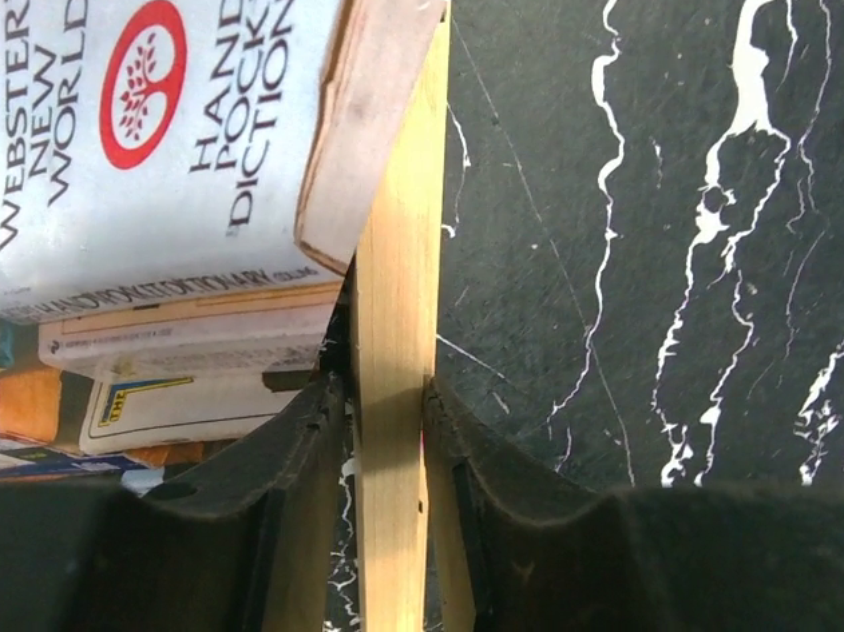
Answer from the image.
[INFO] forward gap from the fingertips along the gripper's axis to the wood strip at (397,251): 0.6 cm
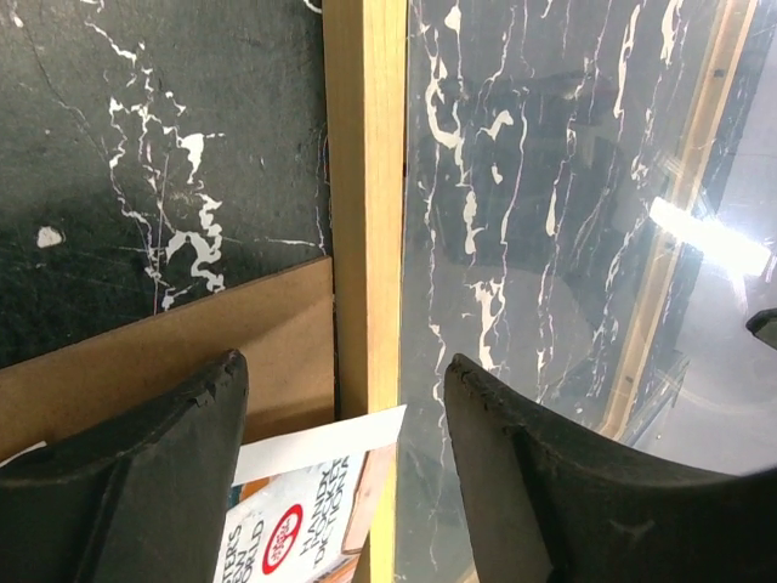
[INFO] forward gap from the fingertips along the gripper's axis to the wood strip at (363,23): 4.7 cm
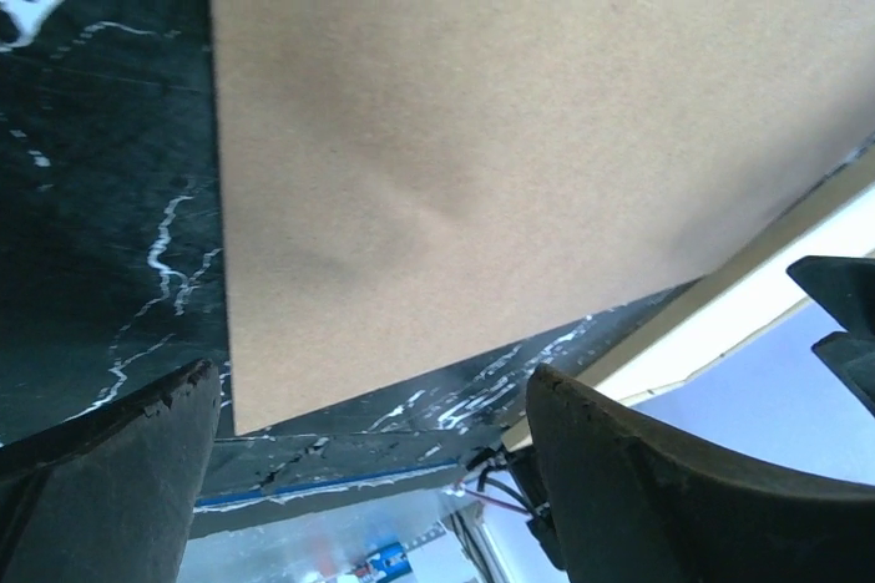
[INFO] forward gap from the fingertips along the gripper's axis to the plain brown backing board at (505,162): 4.1 cm
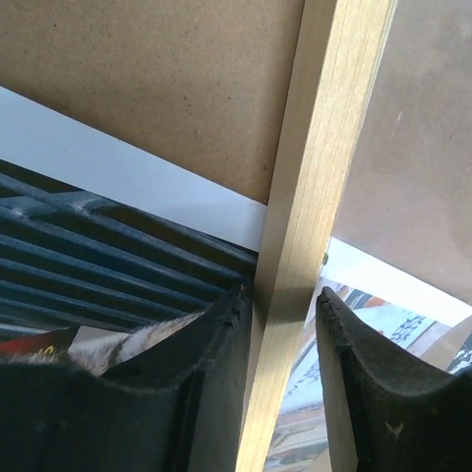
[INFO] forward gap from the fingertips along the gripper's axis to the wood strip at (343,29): 1.8 cm
